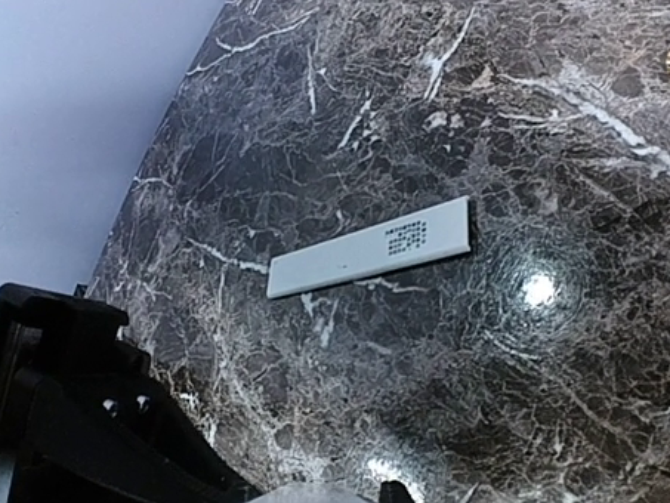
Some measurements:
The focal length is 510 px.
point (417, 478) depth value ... 21.0 centimeters.
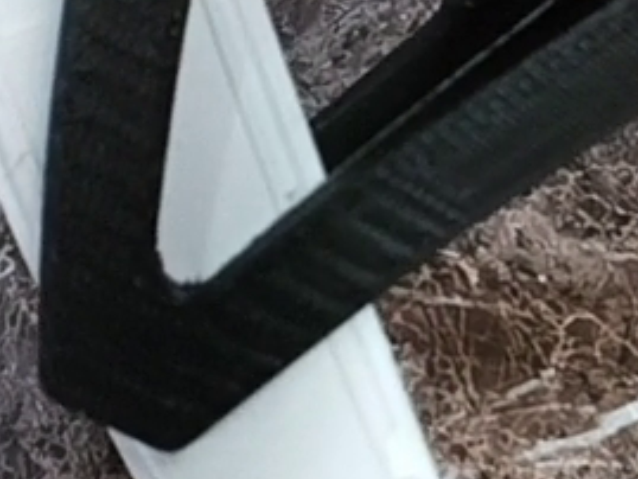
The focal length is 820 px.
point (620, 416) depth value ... 18.9 centimeters.
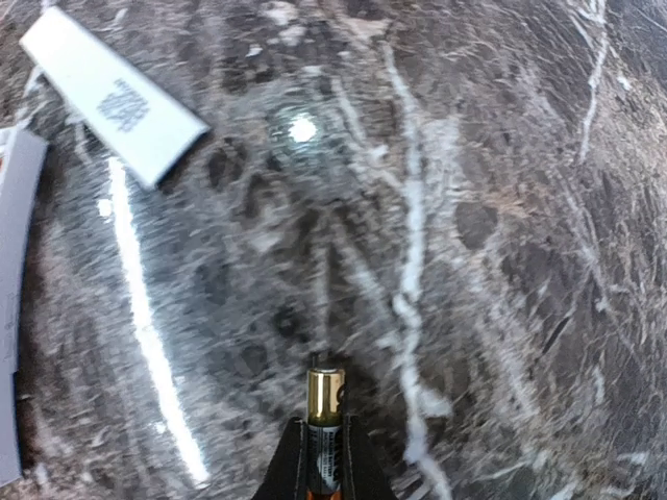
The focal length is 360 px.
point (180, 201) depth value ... 11.4 centimeters.
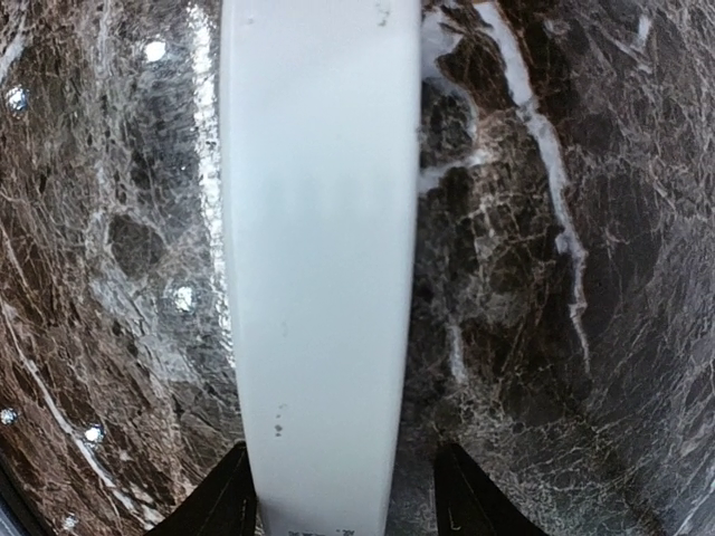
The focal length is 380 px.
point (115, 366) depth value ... 9.6 centimeters.
